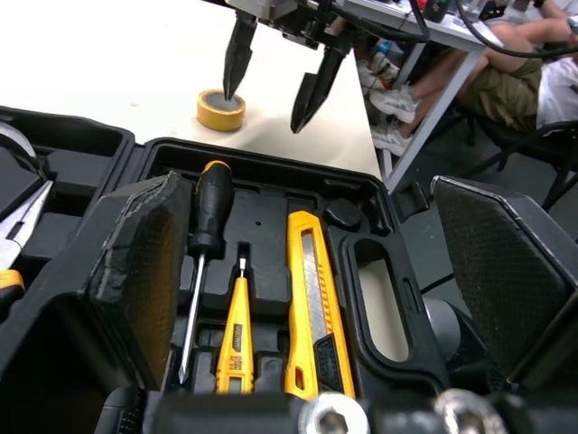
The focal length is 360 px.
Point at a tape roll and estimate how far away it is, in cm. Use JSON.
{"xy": [218, 113], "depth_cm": 33.5}
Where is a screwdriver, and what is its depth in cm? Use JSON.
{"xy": [213, 193], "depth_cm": 24.2}
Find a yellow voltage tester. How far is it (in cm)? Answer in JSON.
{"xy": [318, 365], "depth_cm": 18.5}
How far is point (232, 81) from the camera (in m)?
0.329
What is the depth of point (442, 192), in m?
0.095
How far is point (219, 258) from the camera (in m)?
0.216
